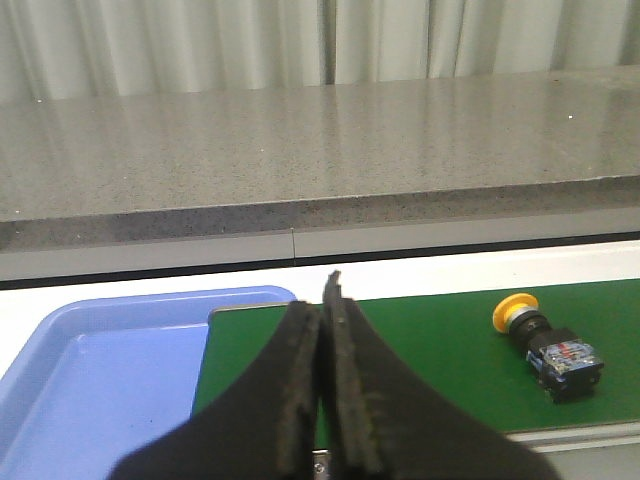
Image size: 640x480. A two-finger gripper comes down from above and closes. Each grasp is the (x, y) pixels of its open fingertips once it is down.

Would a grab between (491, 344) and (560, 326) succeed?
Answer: Yes

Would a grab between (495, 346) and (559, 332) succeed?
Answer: Yes

